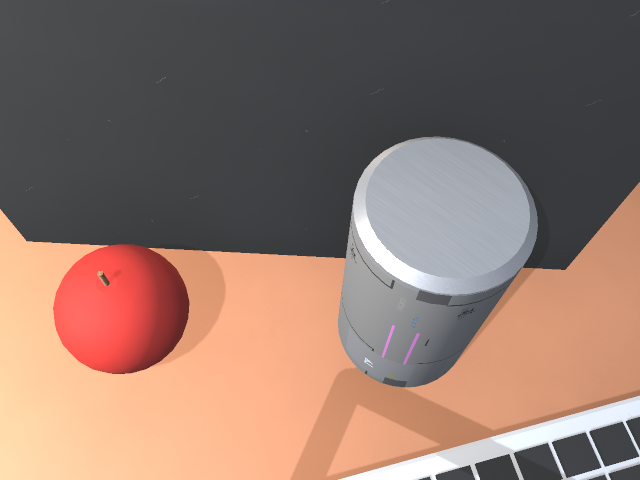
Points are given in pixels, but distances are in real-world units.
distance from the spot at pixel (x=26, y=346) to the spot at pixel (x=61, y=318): 6 cm
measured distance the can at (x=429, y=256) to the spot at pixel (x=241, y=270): 15 cm
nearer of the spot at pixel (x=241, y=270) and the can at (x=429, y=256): The can at (x=429, y=256)
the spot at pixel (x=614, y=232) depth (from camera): 36 cm
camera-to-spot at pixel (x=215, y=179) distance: 28 cm
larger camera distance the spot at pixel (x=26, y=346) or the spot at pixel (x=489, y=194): The spot at pixel (x=26, y=346)
